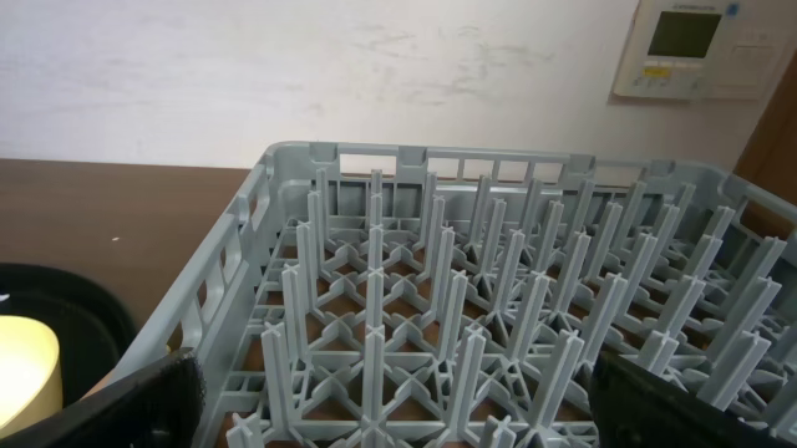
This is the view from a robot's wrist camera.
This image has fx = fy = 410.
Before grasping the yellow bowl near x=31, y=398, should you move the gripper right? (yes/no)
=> no
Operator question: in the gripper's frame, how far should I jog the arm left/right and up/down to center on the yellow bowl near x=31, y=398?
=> left: 19.1 centimeters, then down: 10.1 centimeters
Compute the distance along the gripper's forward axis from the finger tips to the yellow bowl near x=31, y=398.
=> 8.0 centimeters
